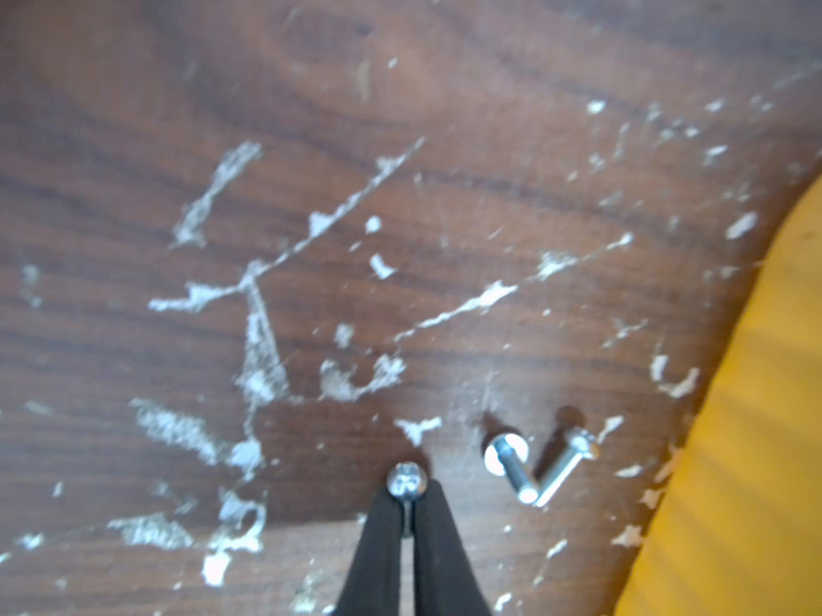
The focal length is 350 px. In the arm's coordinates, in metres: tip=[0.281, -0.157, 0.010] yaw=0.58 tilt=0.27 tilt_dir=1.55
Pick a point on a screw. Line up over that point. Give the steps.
Screw: pixel (506, 452)
Spot straight below the gripper: (399, 499)
Offset right in the picture ≈ 0.028 m
Offset up in the picture ≈ 0.012 m
Picture right, in the arm's axes = (cos(yaw), sin(yaw)) = (cos(0.58), sin(0.58)) = (0.836, 0.548)
Picture up, in the arm's axes = (-sin(yaw), cos(yaw)) = (-0.548, 0.836)
Move = offset right × picture right + offset up × picture up = 0.028 × (0.836, 0.548) + 0.012 × (-0.548, 0.836) = (0.017, 0.025) m
Target = tip + move = (0.281, -0.157) + (0.017, 0.025) = (0.298, -0.132) m
Distance to move = √(0.017² + 0.025²) = 0.030 m
Lined up before the move (within 0.02 m)? 0.030 ≥ 0.02, so no
